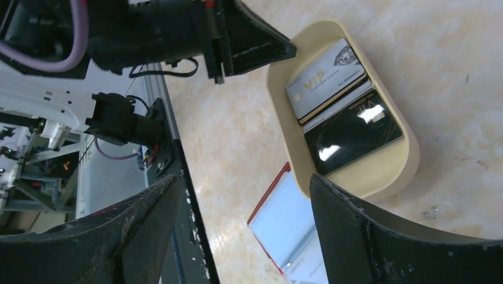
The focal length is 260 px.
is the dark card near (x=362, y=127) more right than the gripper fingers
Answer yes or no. Yes.
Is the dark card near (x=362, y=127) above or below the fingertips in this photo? Above.
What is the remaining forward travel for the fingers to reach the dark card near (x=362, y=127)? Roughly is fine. About 9 cm.
